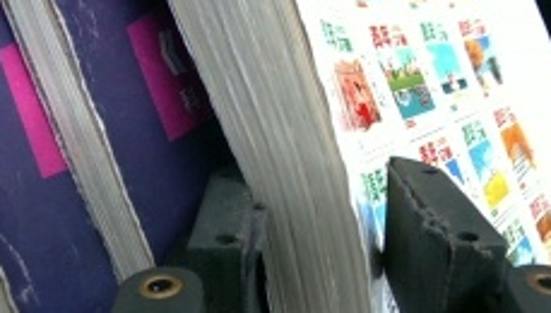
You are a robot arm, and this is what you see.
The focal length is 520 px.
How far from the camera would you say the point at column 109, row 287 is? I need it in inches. 3.6
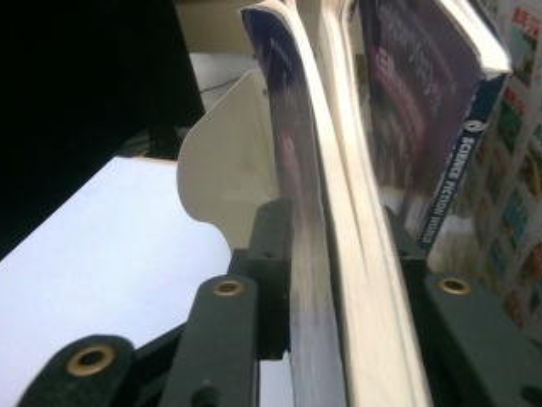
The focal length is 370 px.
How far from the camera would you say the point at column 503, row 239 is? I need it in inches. 7.4
